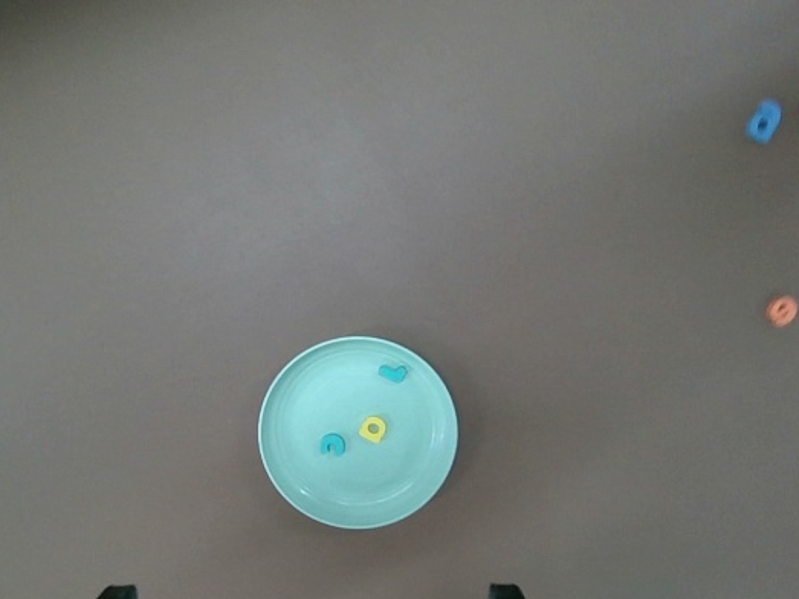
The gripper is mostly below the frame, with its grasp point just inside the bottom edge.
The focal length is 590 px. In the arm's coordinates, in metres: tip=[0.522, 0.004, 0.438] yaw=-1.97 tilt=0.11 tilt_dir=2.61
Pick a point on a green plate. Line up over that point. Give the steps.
Green plate: at (342, 382)
Where the gripper would land: (348, 350)
Offset right in the picture ≈ -0.007 m
Offset up in the picture ≈ -0.034 m
Picture right, in the arm's axes = (cos(yaw), sin(yaw)) = (cos(-1.97), sin(-1.97)) = (-0.389, -0.921)
Picture up, in the arm's axes = (-sin(yaw), cos(yaw)) = (0.921, -0.389)
Move = offset right × picture right + offset up × picture up = -0.007 × (-0.389, -0.921) + (-0.034) × (0.921, -0.389) = (-0.029, 0.020) m
Target = tip + move = (0.522, 0.004) + (-0.029, 0.020) = (0.493, 0.024) m
Length of the move = √((-0.029)² + 0.020²) = 0.035 m
Lined up before moving (within 0.02 m)? 0.035 ≥ 0.02, so no
